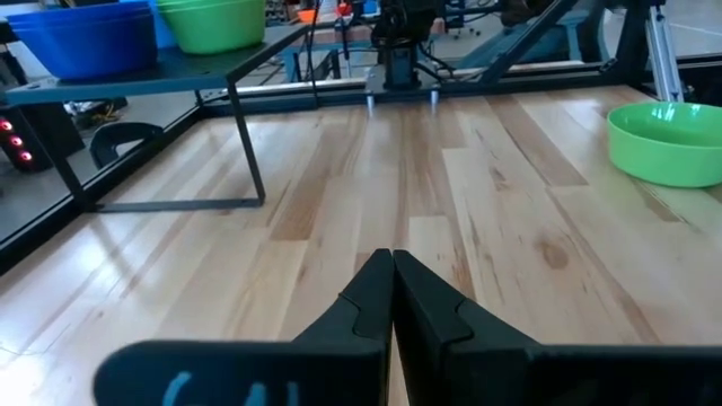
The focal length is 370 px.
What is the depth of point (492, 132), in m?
0.48
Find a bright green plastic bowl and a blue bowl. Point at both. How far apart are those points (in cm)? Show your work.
Bright green plastic bowl: pixel (670, 159), depth ≈ 31.6 cm
Blue bowl: pixel (91, 50), depth ≈ 32.5 cm
Offset in the image plane ≈ 52.1 cm
Depth offset = 32.5 - 31.6 = 0.9 cm
Total distance = sqrt(offset in the image plane^2 + depth offset^2) = sqrt(52.1^2 + 0.9^2) = 52.1 cm
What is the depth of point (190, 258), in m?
0.32
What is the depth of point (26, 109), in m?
0.35
